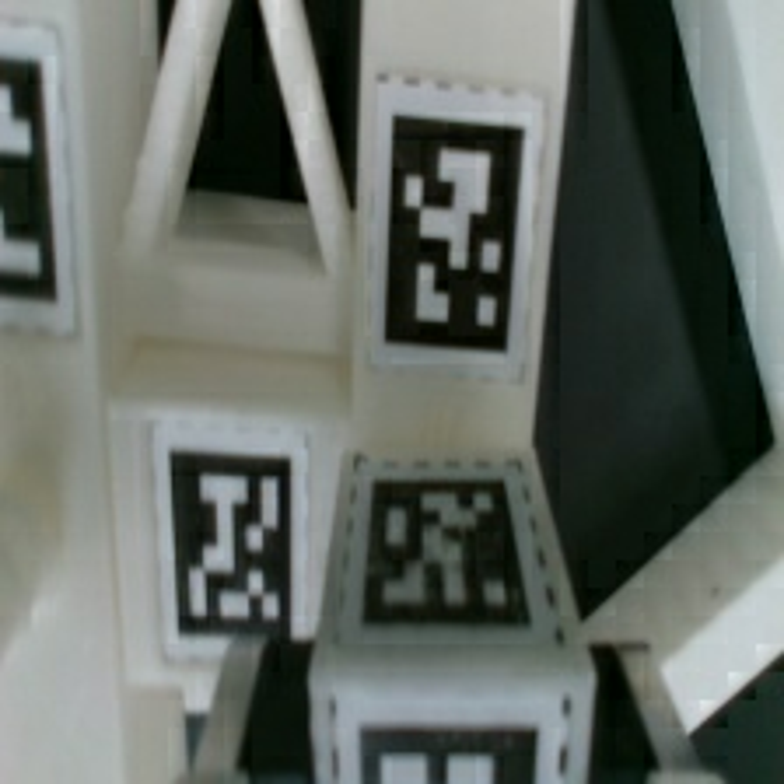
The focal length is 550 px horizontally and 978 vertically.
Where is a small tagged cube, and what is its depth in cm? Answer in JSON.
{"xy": [232, 502], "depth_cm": 9.2}
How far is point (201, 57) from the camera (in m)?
0.089
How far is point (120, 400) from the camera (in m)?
0.088
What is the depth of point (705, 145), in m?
0.182
